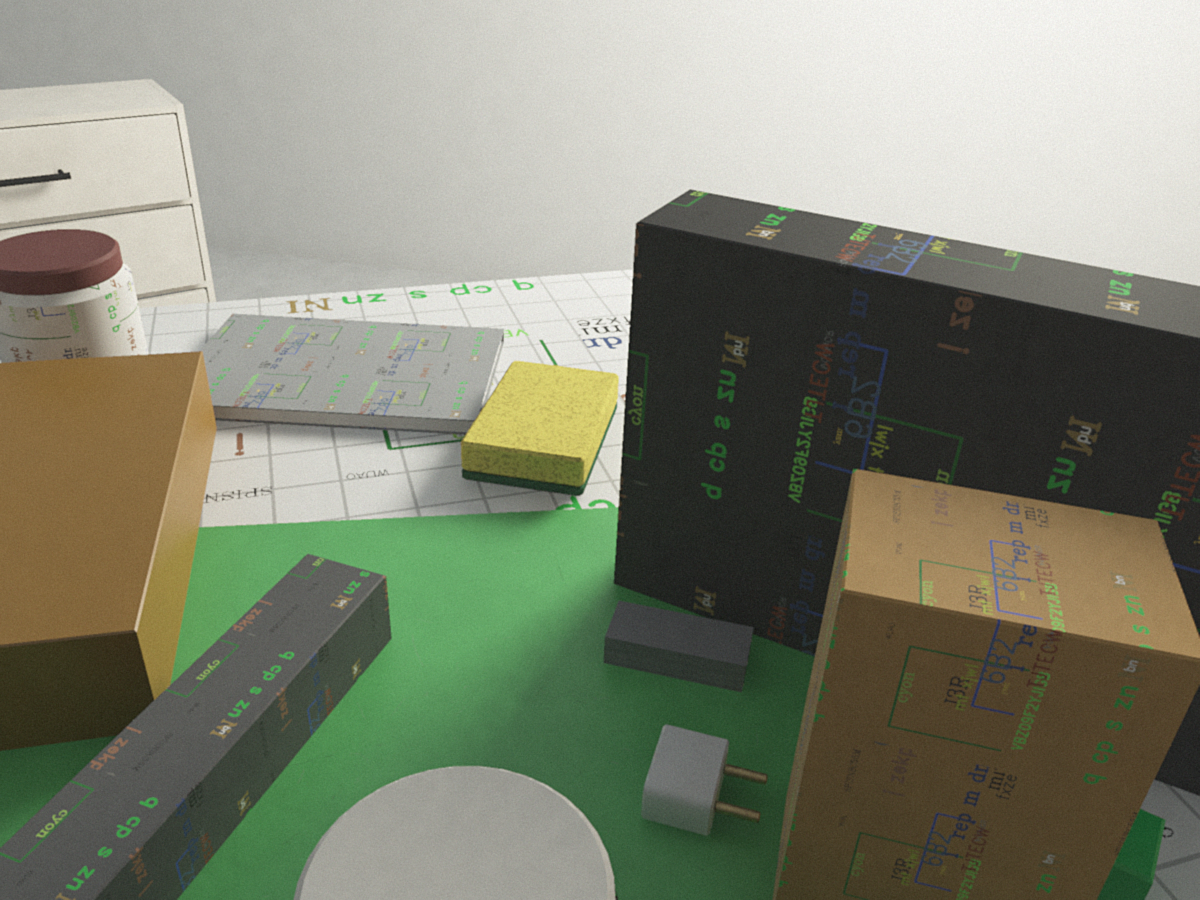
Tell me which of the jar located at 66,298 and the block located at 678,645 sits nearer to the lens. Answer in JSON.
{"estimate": "block"}

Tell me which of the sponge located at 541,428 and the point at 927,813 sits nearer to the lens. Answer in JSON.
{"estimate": "point at 927,813"}

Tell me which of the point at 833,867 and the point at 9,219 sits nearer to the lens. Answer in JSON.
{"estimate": "point at 833,867"}

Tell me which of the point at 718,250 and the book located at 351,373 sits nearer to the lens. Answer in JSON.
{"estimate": "point at 718,250"}

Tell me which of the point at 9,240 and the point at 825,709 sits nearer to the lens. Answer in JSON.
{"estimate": "point at 825,709"}

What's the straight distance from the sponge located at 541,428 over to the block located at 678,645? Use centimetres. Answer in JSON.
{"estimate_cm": 18.8}

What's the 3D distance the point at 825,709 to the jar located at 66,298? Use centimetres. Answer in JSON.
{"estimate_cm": 50.9}

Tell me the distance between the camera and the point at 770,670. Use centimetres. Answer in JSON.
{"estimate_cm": 46.5}

